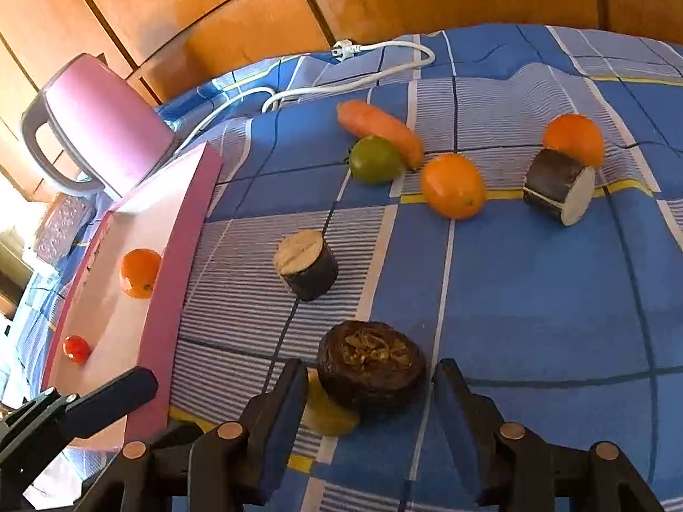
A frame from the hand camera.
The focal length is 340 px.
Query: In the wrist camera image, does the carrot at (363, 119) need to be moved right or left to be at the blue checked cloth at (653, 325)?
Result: Right
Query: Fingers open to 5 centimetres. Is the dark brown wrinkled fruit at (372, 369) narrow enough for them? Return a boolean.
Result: True
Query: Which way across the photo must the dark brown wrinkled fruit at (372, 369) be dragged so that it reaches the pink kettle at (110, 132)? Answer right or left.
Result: Left
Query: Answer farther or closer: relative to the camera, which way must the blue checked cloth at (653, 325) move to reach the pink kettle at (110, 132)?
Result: Farther
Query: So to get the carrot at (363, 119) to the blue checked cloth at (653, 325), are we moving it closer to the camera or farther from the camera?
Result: Closer
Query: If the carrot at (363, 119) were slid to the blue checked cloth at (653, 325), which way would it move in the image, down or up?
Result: Down
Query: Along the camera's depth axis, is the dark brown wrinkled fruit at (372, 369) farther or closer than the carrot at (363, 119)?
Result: Closer
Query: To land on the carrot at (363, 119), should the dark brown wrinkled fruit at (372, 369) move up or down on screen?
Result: Up
